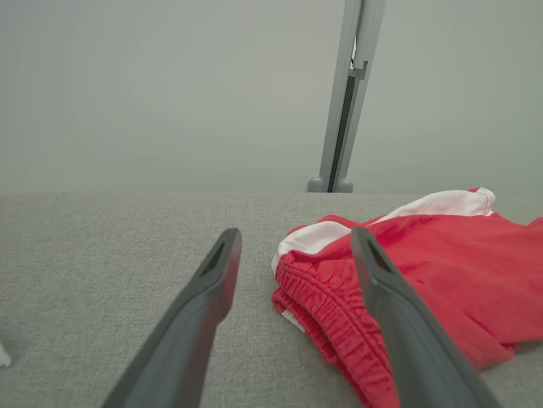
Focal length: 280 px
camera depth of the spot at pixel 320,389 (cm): 14.6
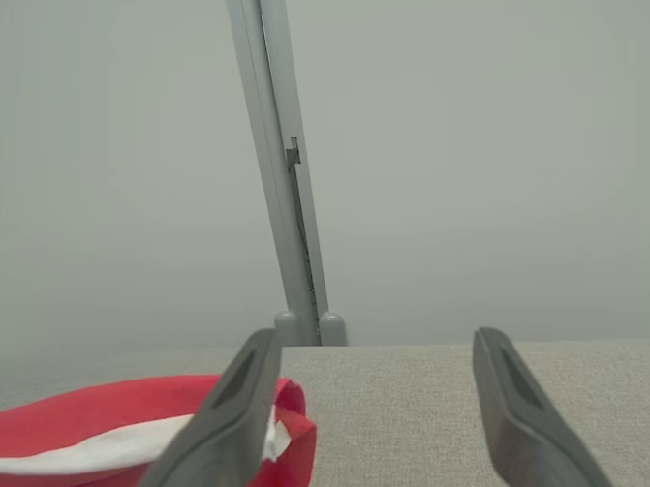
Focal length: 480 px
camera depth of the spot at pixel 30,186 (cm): 76.6
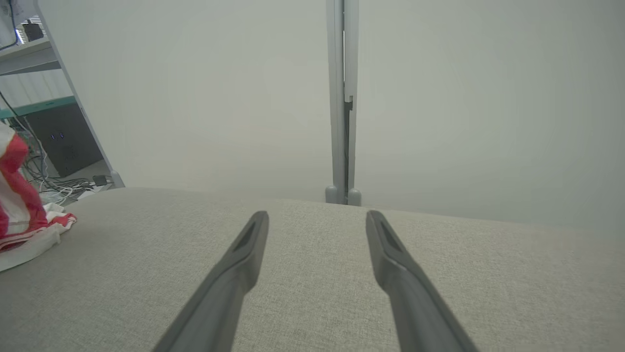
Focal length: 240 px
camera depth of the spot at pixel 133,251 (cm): 33.8
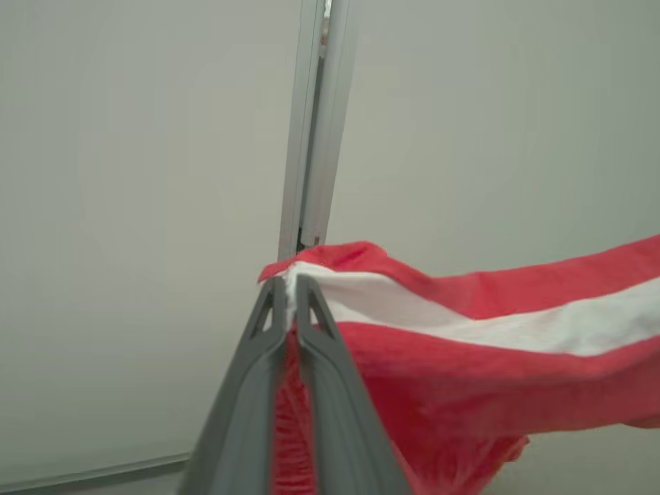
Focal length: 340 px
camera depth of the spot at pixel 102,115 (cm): 36.6
